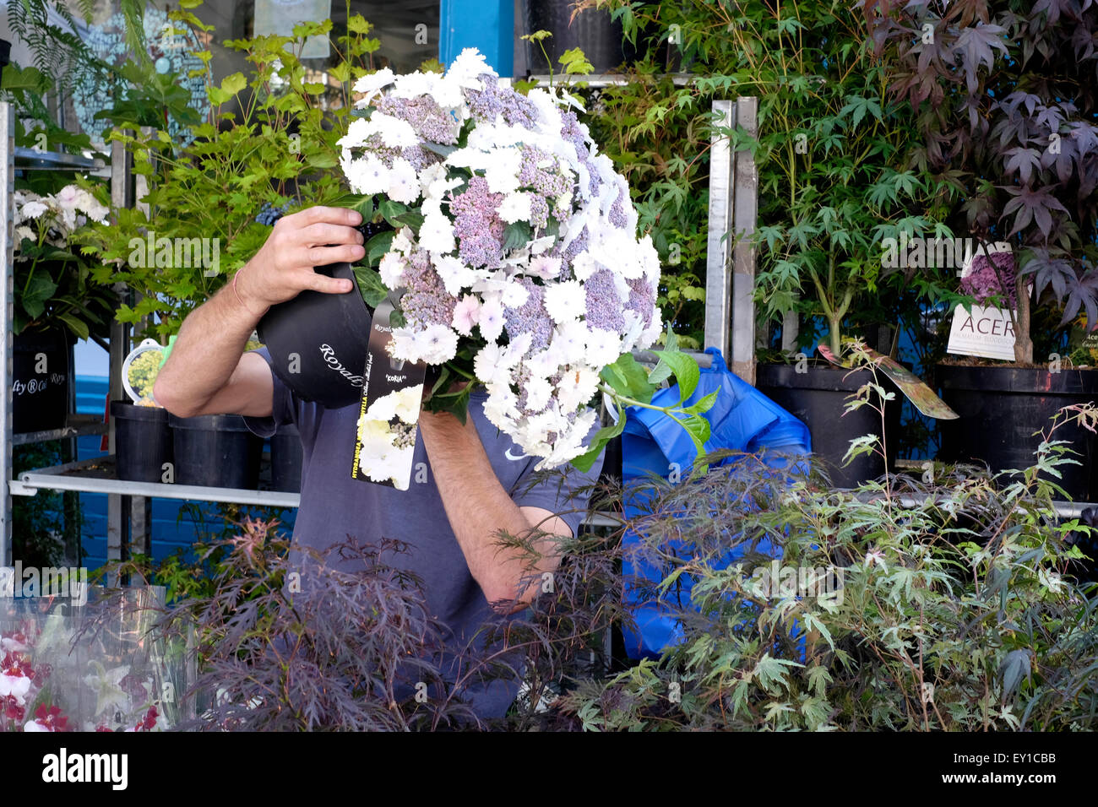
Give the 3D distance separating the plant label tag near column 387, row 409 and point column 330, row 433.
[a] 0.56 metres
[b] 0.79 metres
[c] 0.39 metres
b
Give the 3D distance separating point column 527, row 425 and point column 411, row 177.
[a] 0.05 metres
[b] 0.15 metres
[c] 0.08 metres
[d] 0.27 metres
d
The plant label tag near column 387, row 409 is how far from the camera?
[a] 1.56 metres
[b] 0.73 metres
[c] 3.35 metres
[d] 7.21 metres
a
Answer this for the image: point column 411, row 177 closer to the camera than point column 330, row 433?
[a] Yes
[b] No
a
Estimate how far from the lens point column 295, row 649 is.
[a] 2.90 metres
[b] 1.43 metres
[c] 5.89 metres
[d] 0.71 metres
b
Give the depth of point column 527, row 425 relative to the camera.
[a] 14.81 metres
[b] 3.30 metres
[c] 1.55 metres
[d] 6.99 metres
c
